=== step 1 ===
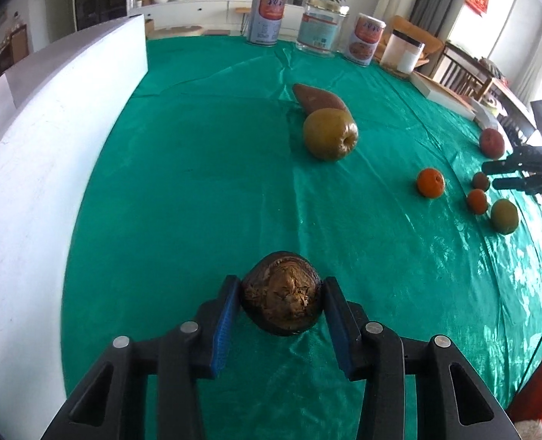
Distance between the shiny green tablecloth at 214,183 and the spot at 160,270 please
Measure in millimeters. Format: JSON {"estimate_mm": 76}
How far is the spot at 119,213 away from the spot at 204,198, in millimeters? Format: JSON {"estimate_mm": 67}
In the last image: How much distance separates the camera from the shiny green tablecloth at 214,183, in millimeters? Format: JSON {"estimate_mm": 174}
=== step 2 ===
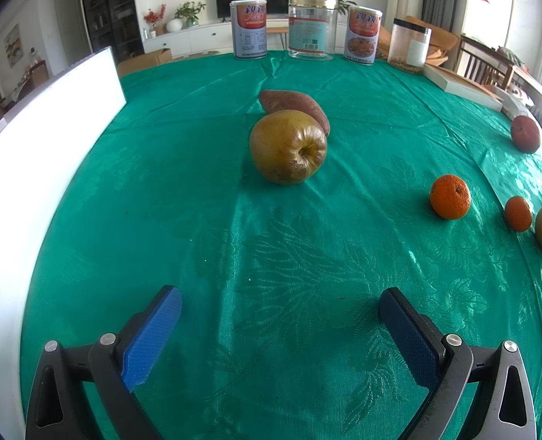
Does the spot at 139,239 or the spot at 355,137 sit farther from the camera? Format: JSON {"estimate": "spot at 355,137"}
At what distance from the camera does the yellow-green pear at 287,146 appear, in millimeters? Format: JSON {"estimate_mm": 125}
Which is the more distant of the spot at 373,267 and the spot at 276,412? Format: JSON {"estimate": "spot at 373,267"}
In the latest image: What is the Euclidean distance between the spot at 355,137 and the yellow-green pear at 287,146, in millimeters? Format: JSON {"estimate_mm": 100}
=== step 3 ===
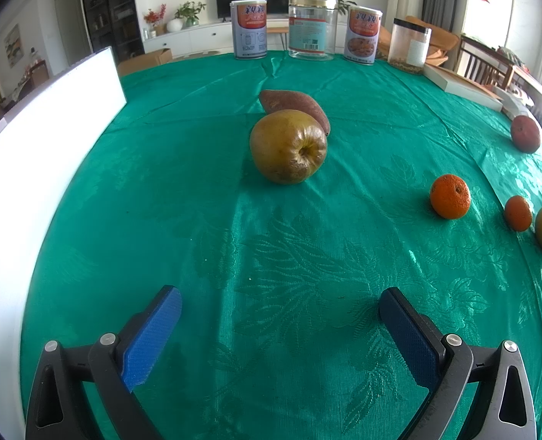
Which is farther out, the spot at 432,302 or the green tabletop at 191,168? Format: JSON {"estimate": "green tabletop at 191,168"}
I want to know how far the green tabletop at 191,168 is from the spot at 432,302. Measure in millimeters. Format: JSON {"estimate_mm": 184}
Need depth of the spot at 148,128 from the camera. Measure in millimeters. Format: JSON {"estimate_mm": 216}
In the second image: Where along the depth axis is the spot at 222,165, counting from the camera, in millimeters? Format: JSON {"estimate_mm": 169}
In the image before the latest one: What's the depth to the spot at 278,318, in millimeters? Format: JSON {"estimate_mm": 104}
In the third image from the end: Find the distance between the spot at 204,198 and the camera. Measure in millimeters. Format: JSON {"estimate_mm": 166}
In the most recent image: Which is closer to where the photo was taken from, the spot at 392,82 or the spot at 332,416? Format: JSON {"estimate": "spot at 332,416"}
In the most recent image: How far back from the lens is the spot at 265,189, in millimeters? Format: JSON {"estimate_mm": 153}
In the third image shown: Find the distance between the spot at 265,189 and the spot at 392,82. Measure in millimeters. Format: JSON {"estimate_mm": 323}
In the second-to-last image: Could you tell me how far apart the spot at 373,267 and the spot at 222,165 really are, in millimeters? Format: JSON {"estimate_mm": 124}
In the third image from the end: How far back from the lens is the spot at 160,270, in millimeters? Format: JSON {"estimate_mm": 133}
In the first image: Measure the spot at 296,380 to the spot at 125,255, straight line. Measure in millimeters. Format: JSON {"estimate_mm": 131}
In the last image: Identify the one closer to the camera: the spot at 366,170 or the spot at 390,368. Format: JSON {"estimate": "spot at 390,368"}
